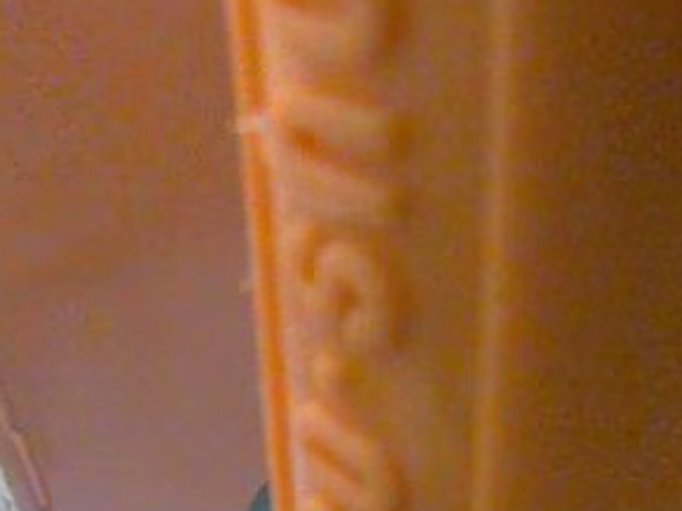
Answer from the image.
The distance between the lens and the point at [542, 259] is 5 centimeters.
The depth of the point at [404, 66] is 5 centimeters.
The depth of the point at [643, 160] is 4 centimeters.
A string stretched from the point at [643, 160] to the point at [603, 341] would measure 1 centimeter.
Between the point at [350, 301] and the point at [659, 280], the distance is 2 centimeters.
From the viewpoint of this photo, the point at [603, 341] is 5 centimeters away.
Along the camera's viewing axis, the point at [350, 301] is 6 centimeters out.
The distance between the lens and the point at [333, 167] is 5 centimeters.
